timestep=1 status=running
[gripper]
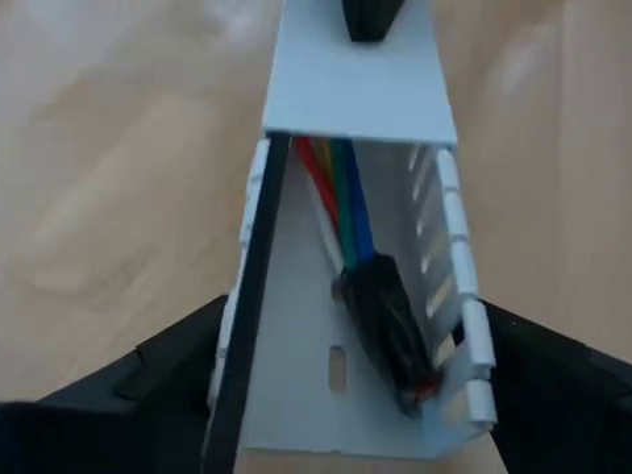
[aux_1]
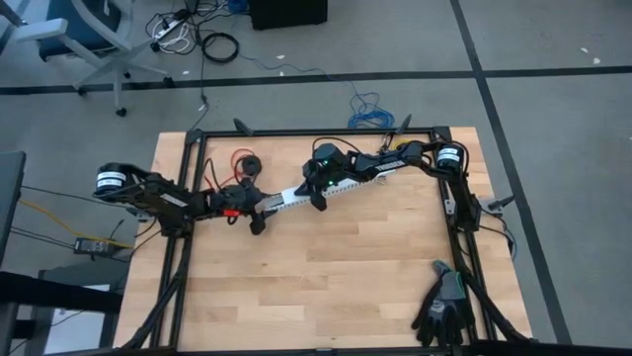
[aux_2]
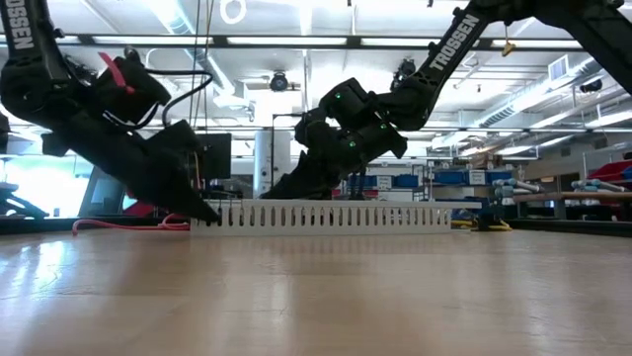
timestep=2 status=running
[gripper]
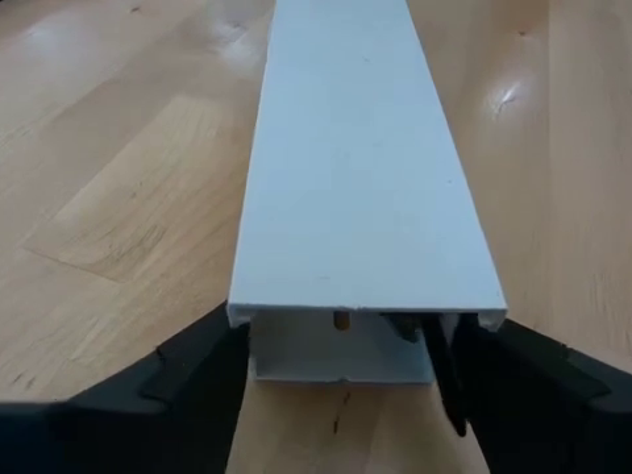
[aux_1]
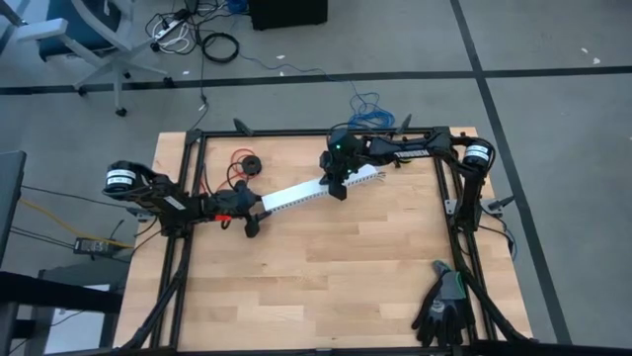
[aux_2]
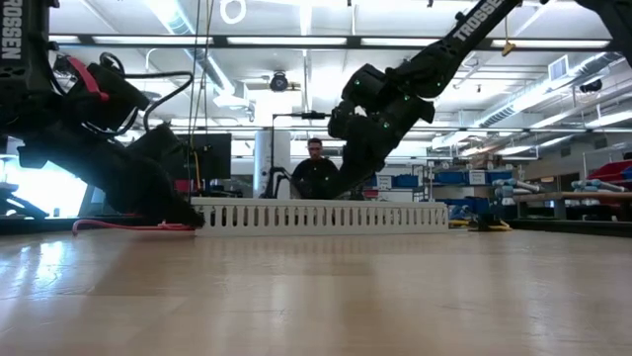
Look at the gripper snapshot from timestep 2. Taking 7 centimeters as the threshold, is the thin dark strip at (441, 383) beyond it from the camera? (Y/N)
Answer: Y
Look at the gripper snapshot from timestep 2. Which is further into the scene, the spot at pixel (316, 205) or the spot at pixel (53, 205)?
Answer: the spot at pixel (53, 205)
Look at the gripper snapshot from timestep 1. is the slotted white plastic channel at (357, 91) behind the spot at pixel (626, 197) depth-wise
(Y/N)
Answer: N
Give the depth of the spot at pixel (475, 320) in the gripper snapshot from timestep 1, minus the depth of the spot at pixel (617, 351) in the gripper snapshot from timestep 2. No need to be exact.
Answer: -4 centimeters
